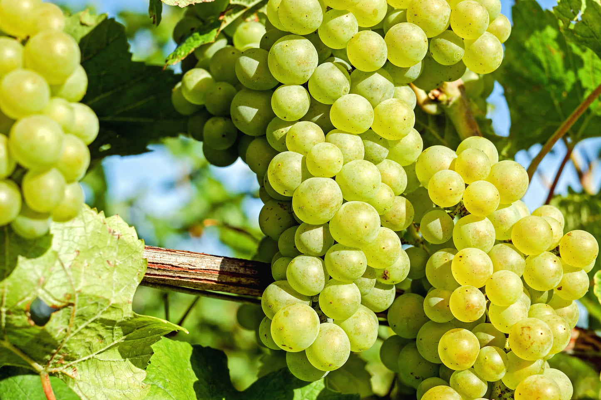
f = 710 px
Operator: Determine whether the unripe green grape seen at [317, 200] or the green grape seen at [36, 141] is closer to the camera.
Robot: It looks like the green grape is nearer.
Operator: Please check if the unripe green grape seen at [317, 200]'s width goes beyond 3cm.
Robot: no
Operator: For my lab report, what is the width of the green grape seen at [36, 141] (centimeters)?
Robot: I'd estimate 1.3cm.
